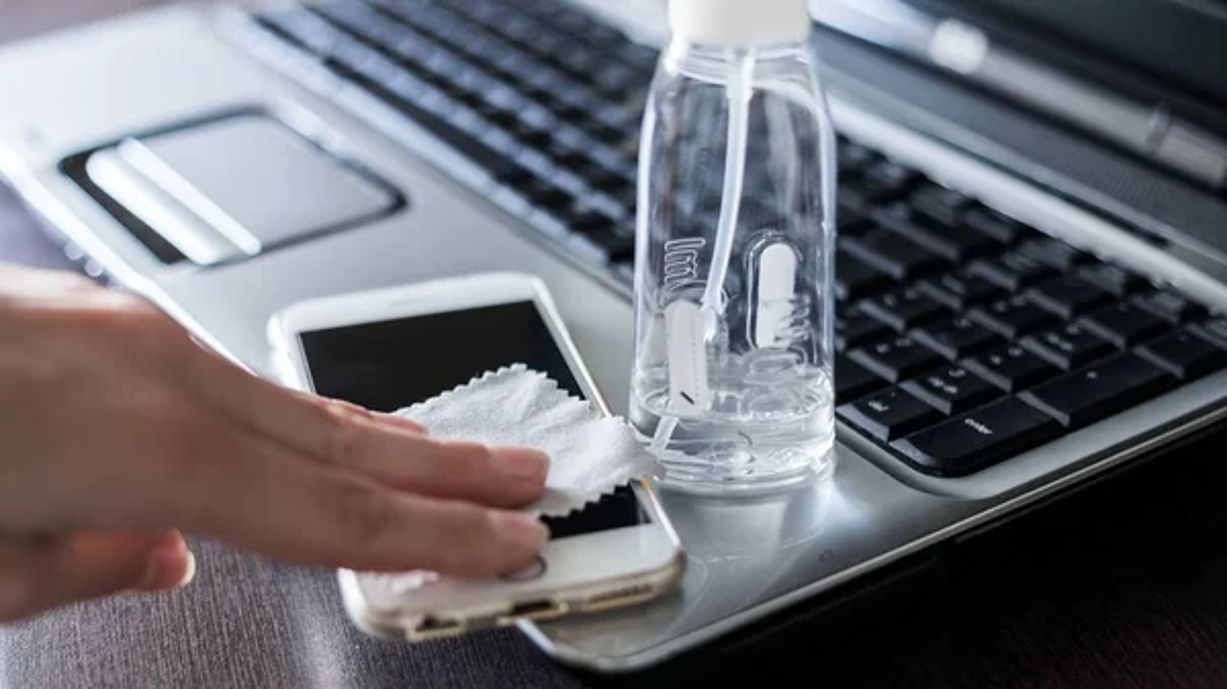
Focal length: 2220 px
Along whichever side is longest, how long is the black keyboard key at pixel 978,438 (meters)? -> 0.032
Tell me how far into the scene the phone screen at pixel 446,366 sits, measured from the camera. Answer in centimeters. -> 50.1
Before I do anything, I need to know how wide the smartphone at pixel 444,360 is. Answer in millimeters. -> 71
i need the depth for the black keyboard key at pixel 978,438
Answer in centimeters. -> 46.8
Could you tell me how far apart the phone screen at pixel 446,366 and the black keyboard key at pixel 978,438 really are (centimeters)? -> 12.0
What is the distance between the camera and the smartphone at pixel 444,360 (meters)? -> 0.504
